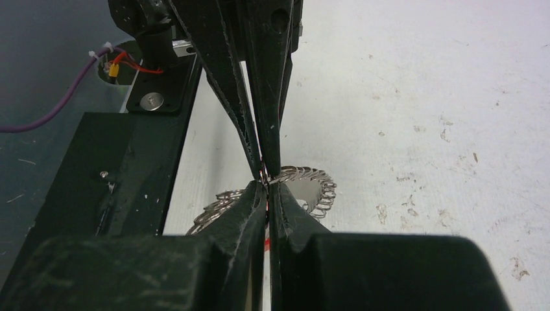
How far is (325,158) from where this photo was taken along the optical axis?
1.078 feet

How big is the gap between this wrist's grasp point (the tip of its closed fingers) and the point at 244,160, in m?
0.18

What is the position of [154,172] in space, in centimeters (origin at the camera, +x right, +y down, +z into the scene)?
(-13.5, 1.9, 32.0)

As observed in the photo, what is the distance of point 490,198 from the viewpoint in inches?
11.91

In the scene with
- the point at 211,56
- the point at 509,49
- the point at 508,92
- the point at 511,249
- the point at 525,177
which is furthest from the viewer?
the point at 509,49

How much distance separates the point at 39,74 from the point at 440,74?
22.43 inches

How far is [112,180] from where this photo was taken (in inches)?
12.37

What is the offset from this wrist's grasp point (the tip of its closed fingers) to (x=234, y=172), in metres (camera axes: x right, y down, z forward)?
(-0.041, 0.002, 0.171)

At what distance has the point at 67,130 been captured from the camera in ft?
1.15

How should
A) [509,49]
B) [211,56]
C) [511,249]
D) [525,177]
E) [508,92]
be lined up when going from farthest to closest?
1. [509,49]
2. [508,92]
3. [525,177]
4. [511,249]
5. [211,56]

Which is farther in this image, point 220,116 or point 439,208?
point 220,116

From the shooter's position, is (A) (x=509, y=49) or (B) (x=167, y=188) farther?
(A) (x=509, y=49)

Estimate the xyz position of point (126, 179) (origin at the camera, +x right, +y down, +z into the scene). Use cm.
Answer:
(-16.4, 2.8, 31.5)

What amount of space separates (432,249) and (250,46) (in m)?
0.11

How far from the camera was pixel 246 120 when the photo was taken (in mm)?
135

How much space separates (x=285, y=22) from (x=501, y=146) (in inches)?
13.78

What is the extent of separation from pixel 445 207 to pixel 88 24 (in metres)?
0.57

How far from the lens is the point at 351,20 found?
0.45 metres

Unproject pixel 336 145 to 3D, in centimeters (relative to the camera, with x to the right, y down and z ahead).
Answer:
(7.6, -1.1, 33.7)

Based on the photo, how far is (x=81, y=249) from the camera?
0.03 m

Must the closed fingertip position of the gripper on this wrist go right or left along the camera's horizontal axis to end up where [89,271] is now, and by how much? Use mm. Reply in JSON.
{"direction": "left", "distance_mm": 18}

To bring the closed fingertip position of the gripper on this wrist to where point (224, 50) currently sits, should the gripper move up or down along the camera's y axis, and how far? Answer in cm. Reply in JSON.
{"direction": "up", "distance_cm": 6.2}

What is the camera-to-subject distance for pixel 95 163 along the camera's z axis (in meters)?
0.33

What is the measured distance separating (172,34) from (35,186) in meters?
0.24

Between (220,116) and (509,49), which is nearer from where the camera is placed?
(220,116)

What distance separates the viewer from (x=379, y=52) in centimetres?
41.6

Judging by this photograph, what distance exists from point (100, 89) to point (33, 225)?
0.19 meters
